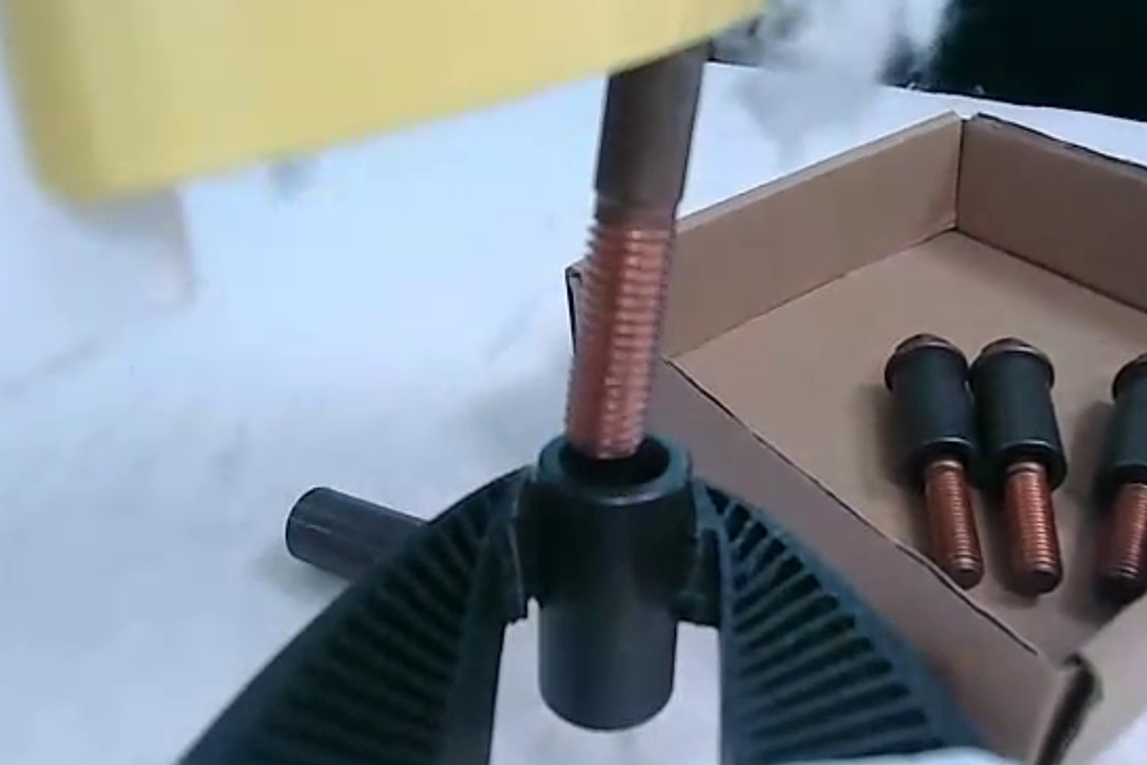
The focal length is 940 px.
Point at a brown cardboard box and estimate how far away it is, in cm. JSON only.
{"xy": [977, 230], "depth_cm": 31.2}
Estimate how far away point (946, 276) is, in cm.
31.6
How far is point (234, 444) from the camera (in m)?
0.280
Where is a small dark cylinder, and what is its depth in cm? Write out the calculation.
Location: (608, 530)
Opposite edges: (536, 585), (677, 585)
Size in pixels = 677 − 536 = 141 px
Physical size ≈ 1.8 cm
Distance from the camera = focal length × physical size / size in pixels = 940 × 1.8 / 141 = 12.0 cm
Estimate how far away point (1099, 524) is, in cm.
22.1
